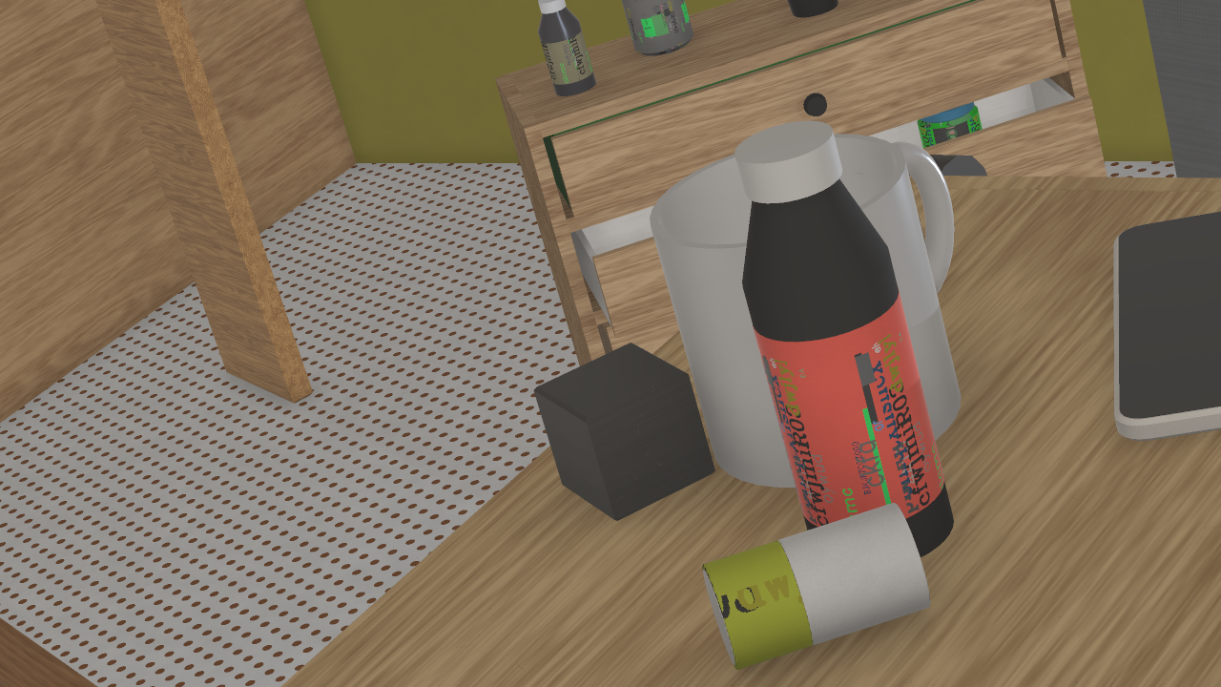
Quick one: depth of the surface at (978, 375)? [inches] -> Approx. 39.1 inches
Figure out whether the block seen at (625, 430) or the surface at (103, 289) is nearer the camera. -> The block seen at (625, 430)
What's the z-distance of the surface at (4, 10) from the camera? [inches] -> Approx. 179.9 inches
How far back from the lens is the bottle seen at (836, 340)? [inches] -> Approx. 33.8 inches
